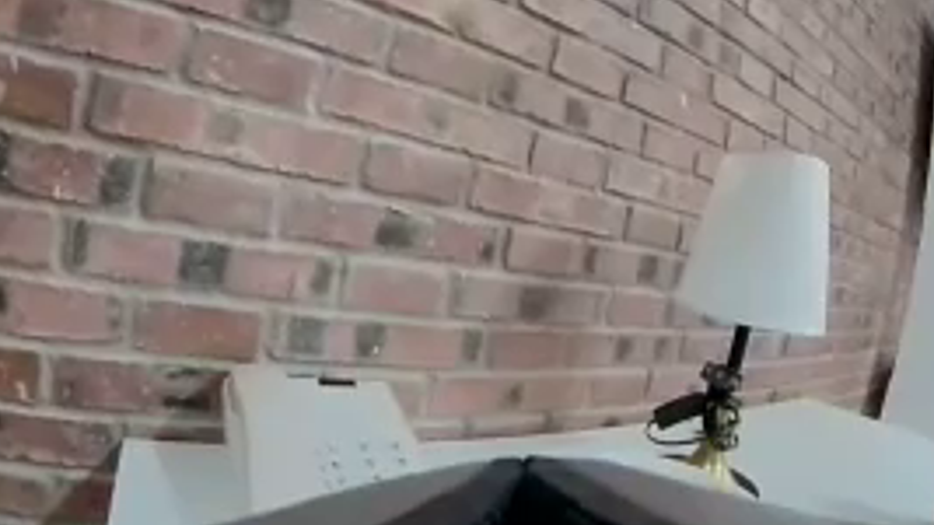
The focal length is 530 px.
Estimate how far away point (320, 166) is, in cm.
46.9
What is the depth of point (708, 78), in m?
0.788
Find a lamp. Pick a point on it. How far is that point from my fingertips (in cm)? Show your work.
Where the fingertips would meet: pixel (566, 448), depth ≈ 11.0 cm
Lamp: pixel (760, 243), depth ≈ 48.4 cm
Forward = object depth - fingertip depth = 48.4 - 11.0 = 37.4 cm
Right of the fingertips ≈ 21.4 cm
Down from the fingertips ≈ -1.7 cm
Total distance = √(forward² + right² + down²) = √(37.4² + 21.4² + (-1.7)²) = 43.1 cm
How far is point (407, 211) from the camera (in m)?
0.525
